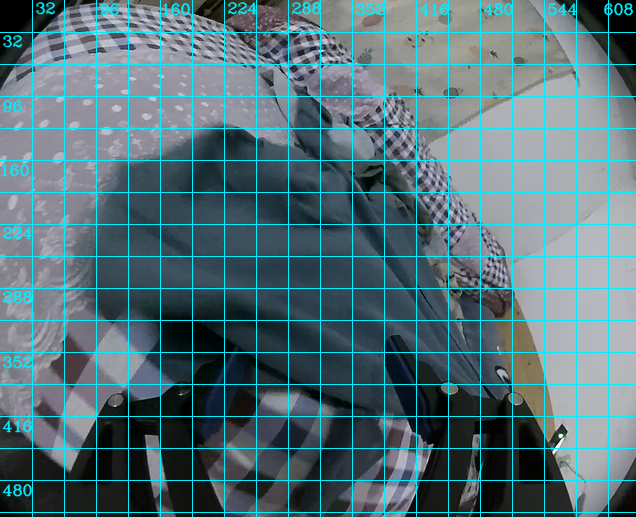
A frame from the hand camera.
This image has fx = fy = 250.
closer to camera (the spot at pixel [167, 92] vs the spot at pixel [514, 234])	The spot at pixel [167, 92]
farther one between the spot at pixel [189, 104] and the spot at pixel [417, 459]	The spot at pixel [417, 459]
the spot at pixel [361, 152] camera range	534 mm
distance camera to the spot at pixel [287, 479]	127 mm
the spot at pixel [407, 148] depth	740 mm
